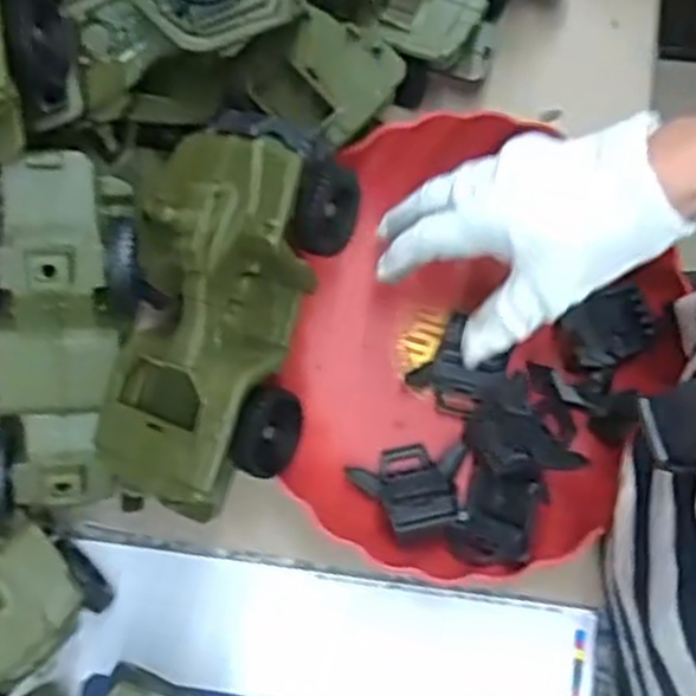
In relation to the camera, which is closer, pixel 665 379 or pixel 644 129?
pixel 644 129

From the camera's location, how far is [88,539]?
0.514 meters

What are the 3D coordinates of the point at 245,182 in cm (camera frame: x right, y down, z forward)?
(-4.7, -7.6, 41.6)

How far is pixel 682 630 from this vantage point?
0.373 m

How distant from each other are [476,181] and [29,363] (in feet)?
0.793

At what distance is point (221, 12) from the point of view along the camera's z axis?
45.0cm

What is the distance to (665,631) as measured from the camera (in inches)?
15.11

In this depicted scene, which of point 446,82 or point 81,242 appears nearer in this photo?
point 81,242

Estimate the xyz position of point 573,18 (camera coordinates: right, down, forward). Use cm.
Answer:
(14.8, -21.7, 59.7)

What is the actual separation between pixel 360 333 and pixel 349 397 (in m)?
0.037

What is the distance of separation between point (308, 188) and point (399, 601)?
0.232 meters

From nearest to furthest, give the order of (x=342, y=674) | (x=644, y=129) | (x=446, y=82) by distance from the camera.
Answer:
(x=644, y=129)
(x=342, y=674)
(x=446, y=82)

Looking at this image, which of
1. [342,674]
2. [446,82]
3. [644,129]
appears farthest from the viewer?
[446,82]

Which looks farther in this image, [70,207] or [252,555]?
[252,555]

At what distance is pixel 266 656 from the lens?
49.8 centimetres

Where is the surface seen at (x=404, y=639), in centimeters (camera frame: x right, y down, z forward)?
(3.1, 15.9, 50.2)

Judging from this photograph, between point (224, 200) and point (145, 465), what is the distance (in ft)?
0.423

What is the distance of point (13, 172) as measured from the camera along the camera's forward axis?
0.422 meters

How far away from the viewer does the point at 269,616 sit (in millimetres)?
505

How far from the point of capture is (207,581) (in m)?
0.509

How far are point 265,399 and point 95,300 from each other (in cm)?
9.8

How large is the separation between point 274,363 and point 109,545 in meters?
0.162

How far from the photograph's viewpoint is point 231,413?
409mm
